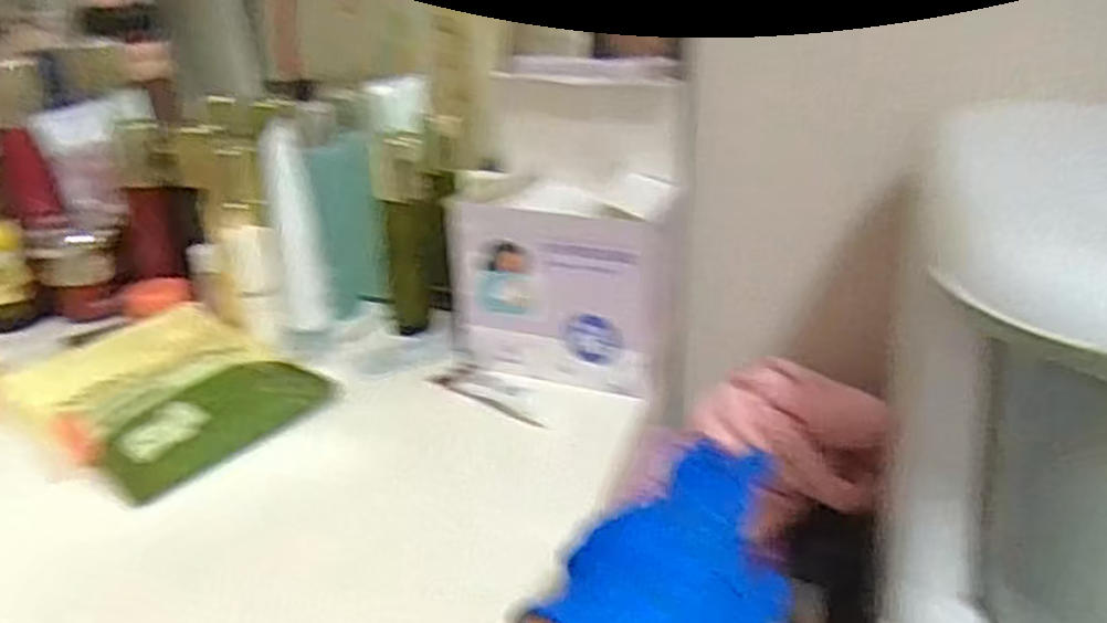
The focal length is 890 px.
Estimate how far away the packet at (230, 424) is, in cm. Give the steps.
Opposite edges: (105, 475), (303, 367)
Real size ≈ 15.0 cm
Size in pixels = √((303 - 105)² + (475 - 367)²) = 226 px
Depth = focal length × real size / size in pixels = 890 × 15.0 / 226 = 59.1 cm
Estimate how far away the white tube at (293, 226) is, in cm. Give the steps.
Opposite edges: (278, 120), (313, 333)
Real size ≈ 16.1 cm
Size in pixels = √((313 - 278)² + (333 - 120)²) = 216 px
Depth = focal length × real size / size in pixels = 890 × 16.1 / 216 = 66.3 cm
